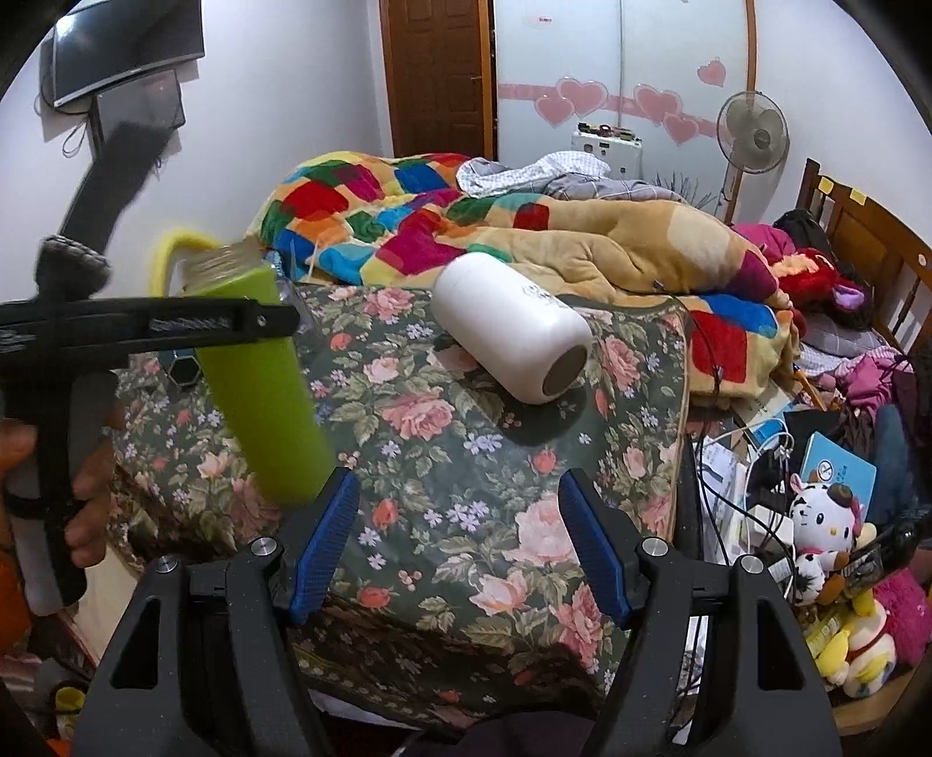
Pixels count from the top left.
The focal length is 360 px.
[request] The location of the white bottle at <513, 335>: how do I move the floral cloth at <466, 466> there, using the camera's left/right, up/down and forward/back?
[reply] 3 cm to the right / 10 cm up / 1 cm back
[request] For grasp planning: is the width of the white bottle less than 15 cm?
[reply] yep
